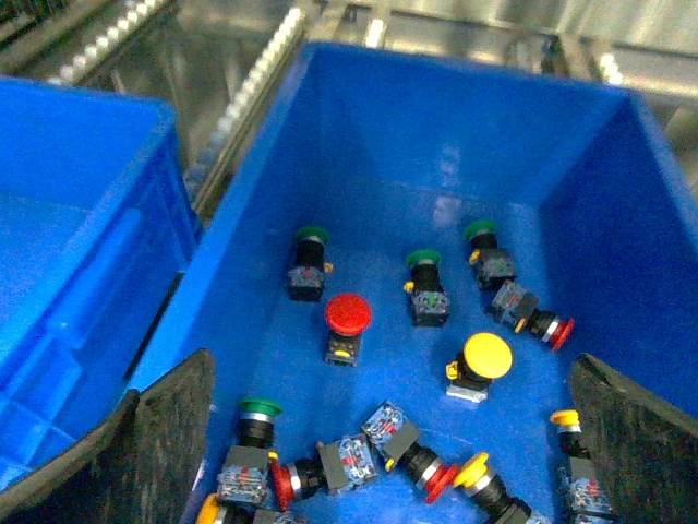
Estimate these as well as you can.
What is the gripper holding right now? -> Nothing; its dark fingers look open and empty.
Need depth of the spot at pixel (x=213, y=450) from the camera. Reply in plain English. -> The scene depth at the spot at pixel (x=213, y=450) is 30.6 cm.
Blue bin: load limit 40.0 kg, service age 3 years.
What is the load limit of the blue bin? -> 40.0 kg
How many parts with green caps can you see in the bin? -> Four
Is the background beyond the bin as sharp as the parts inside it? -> No, the background beyond the bin is blurrier than the parts inside it.
